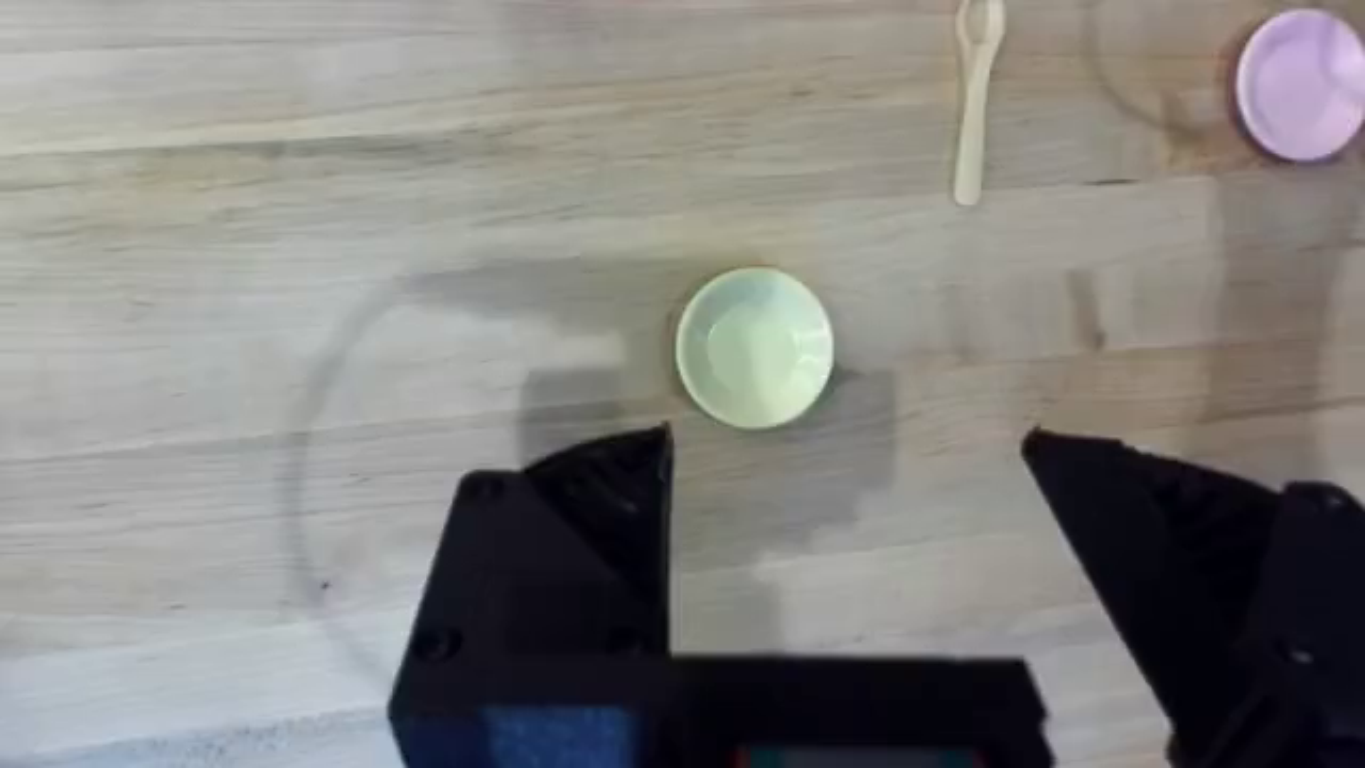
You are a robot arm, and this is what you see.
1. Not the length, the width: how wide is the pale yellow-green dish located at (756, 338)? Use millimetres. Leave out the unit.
79
